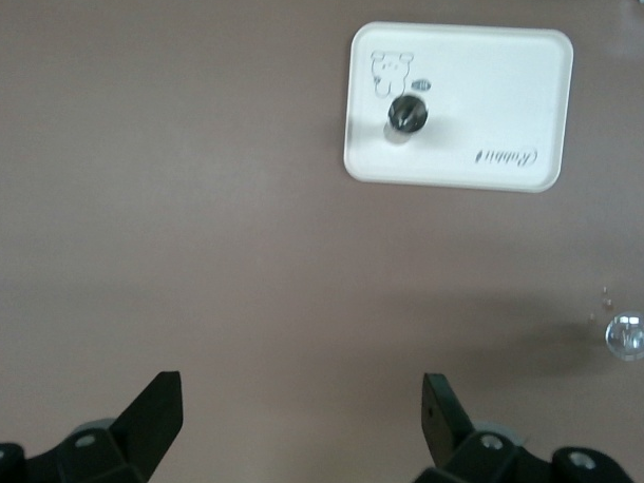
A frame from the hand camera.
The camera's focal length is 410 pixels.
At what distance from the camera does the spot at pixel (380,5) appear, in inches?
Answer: 22.9
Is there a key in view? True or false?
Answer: False
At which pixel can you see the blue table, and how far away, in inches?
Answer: No blue table in view
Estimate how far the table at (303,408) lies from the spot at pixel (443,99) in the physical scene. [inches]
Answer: 20.2
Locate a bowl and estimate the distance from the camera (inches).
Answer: Not in the image
